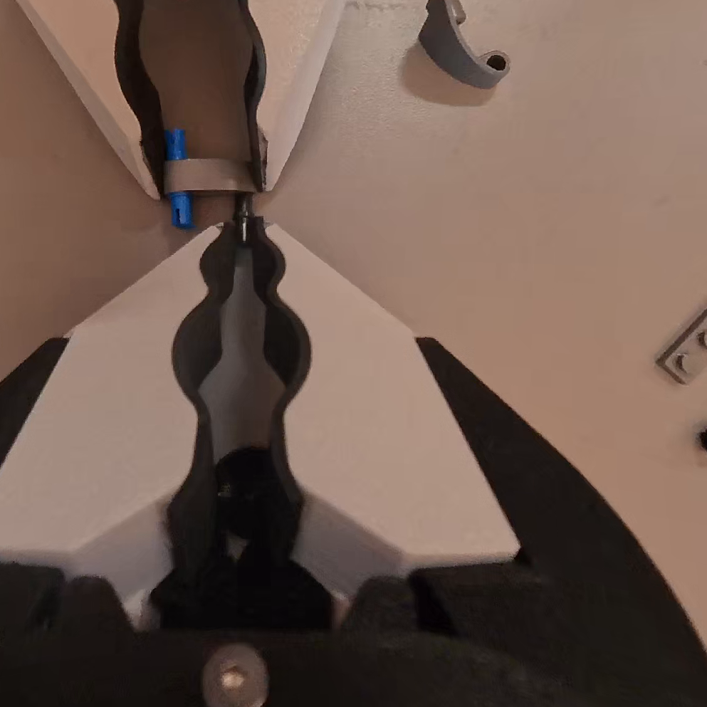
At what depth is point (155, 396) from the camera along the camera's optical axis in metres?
0.080

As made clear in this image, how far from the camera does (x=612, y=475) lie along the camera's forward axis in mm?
167

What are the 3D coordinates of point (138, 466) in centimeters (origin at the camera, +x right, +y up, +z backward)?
(-2.8, -1.4, -7.1)

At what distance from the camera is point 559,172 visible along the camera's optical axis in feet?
0.527

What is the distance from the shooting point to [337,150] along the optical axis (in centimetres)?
15.2

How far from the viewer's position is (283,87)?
0.386 ft

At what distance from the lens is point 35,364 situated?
3.20 inches

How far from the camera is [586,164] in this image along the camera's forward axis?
6.36 inches

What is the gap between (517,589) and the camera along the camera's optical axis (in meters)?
0.069

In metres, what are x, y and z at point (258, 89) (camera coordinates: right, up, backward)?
(-0.021, 0.058, -0.117)

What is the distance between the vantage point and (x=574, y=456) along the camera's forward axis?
0.166 m

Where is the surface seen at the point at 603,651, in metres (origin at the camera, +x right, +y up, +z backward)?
(0.022, -0.028, -0.065)
